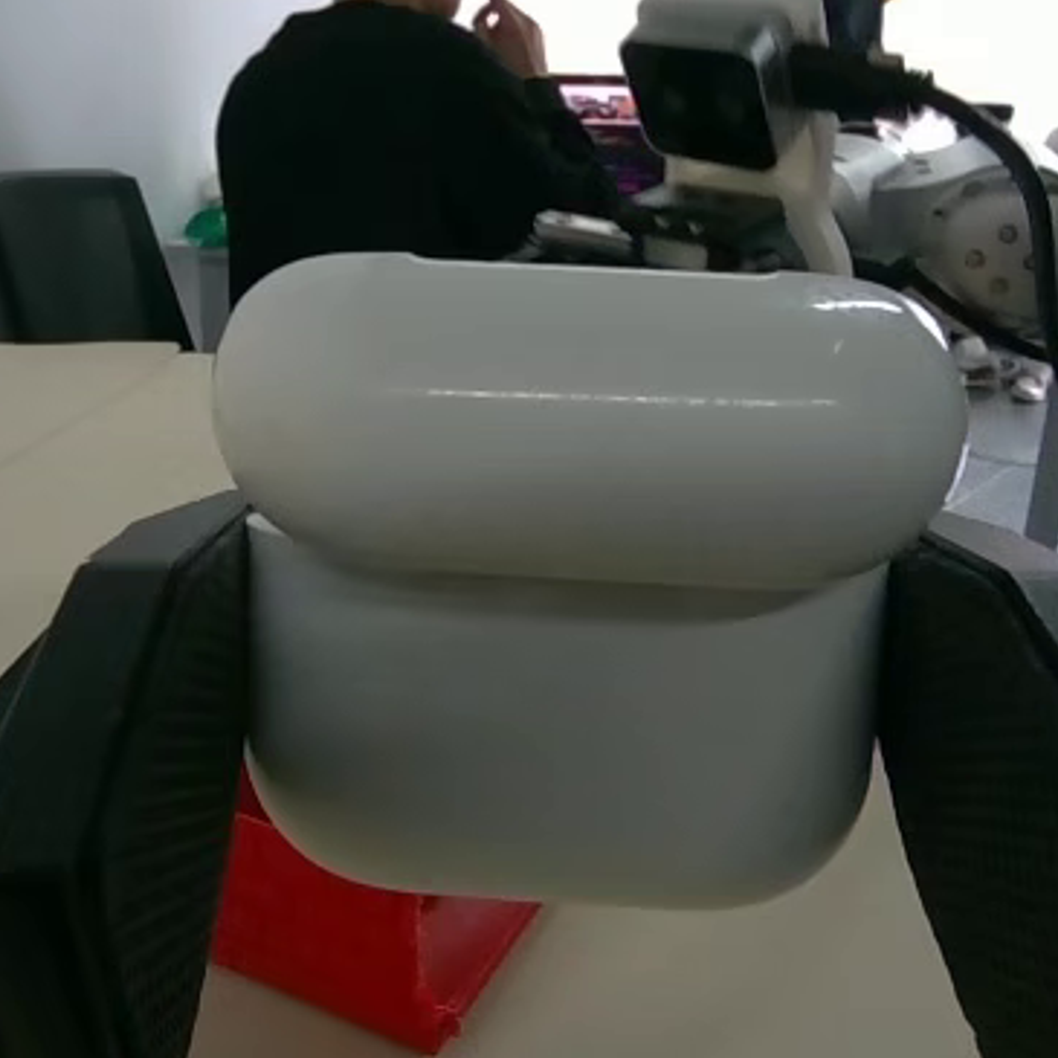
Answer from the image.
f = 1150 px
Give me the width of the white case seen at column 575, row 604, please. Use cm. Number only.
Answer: 4.7
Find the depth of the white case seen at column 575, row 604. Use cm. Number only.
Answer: 8.4
